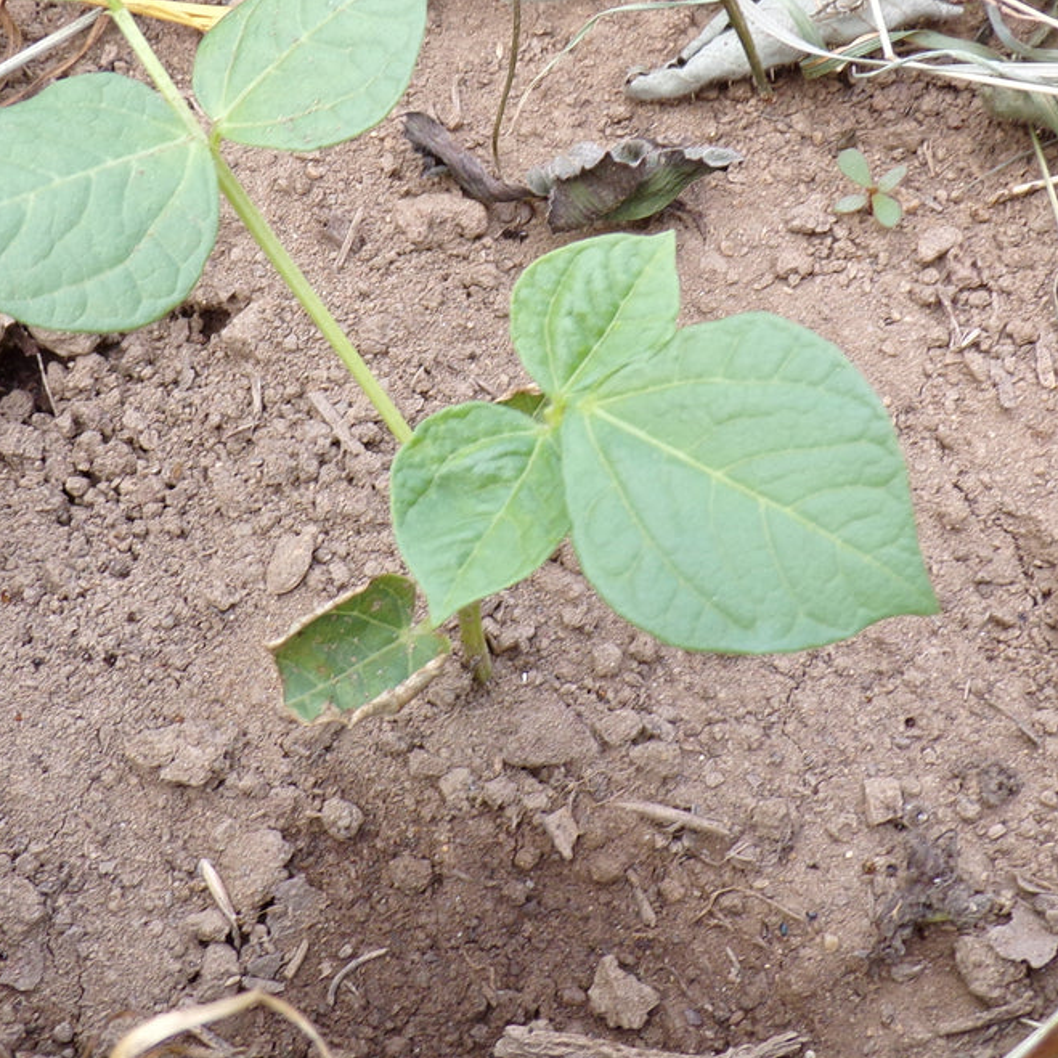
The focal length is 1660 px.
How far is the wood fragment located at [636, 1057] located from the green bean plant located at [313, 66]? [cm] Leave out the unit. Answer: 17.4
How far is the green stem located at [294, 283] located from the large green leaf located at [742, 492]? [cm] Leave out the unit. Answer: 8.1
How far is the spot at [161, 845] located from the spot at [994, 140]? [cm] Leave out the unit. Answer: 22.9
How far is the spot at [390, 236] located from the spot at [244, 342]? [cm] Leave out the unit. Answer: 4.0
